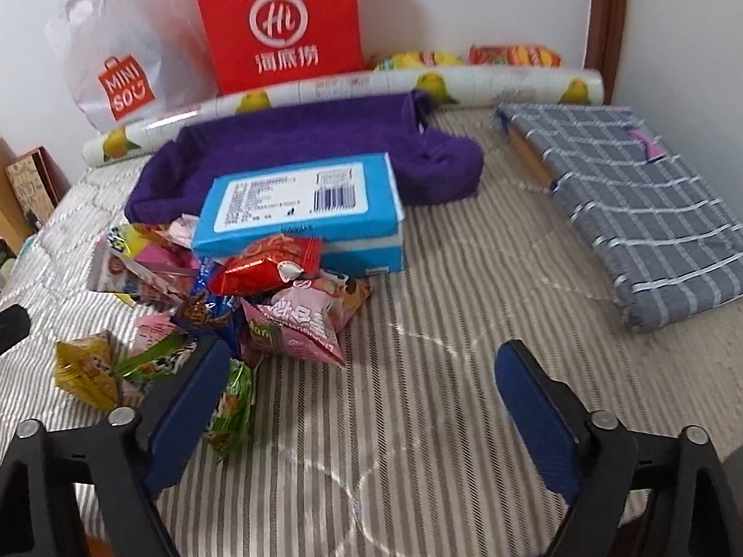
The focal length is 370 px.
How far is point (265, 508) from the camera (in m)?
0.162
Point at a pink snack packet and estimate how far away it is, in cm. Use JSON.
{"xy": [293, 327], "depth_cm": 20.3}
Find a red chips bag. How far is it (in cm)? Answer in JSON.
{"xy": [273, 259], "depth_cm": 21.2}
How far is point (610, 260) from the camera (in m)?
0.245
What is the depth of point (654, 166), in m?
0.331
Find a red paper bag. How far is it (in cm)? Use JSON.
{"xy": [280, 6], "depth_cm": 43.1}
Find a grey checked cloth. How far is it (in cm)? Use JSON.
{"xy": [677, 254], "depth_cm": 23.6}
